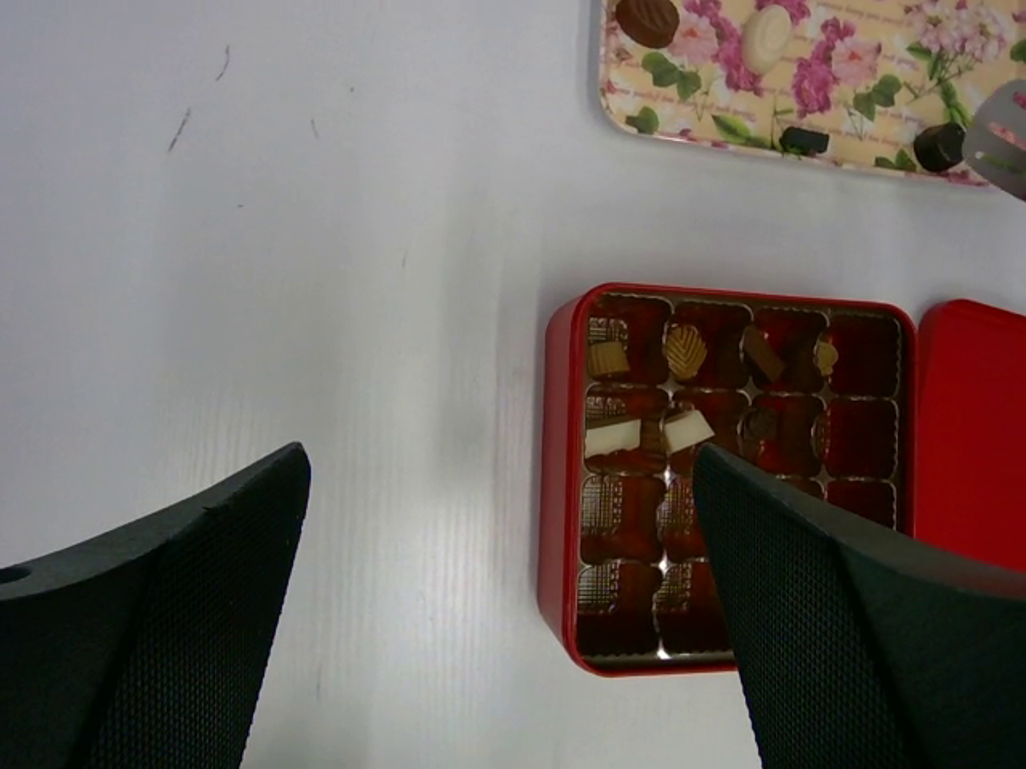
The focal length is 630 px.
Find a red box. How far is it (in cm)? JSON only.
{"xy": [629, 599], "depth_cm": 33.3}
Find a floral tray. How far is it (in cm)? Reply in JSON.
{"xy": [871, 72], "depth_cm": 37.9}
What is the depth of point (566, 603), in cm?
28.6
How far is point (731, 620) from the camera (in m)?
0.126
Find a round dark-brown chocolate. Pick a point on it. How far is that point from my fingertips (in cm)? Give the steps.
Where the fingertips would meet: at (500, 465), depth ≈ 14.9 cm
Round dark-brown chocolate: at (650, 23), depth ≈ 35.2 cm
Forward = object depth - fingertip depth = 35.2 - 14.9 = 20.3 cm
Right of the fingertips ≈ 8.0 cm
Down from the fingertips ≈ -22.4 cm
Distance = √(forward² + right² + down²) = √(20.3² + 8.0² + (-22.4)²) = 31.3 cm
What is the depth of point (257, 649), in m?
0.120
